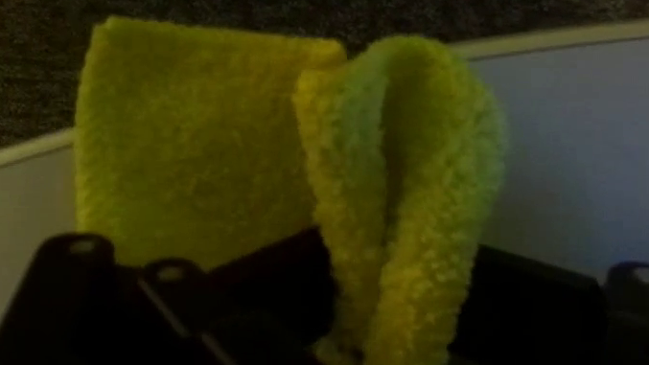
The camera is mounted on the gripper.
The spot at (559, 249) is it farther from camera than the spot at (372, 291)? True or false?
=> True.
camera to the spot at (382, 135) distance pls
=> 135 millimetres.
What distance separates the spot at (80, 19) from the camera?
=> 903 millimetres.
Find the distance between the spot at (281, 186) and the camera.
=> 148 millimetres.
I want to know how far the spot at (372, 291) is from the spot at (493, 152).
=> 33 millimetres.
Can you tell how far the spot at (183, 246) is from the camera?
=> 149 millimetres.
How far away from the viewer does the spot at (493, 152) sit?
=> 130 millimetres.
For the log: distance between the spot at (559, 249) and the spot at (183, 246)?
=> 81 millimetres.
